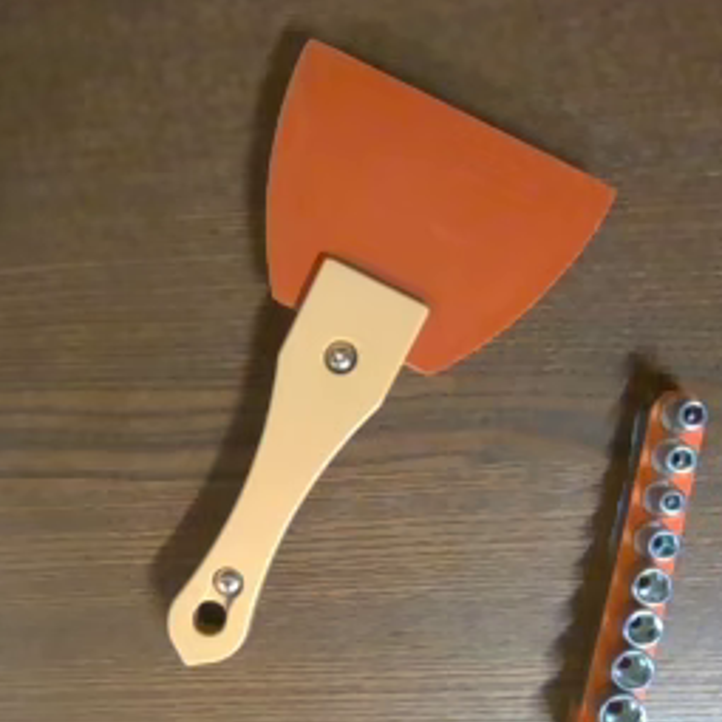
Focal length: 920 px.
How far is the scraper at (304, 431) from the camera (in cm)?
27.2
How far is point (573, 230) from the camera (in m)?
0.27
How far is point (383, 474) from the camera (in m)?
0.29
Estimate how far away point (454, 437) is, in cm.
28.8
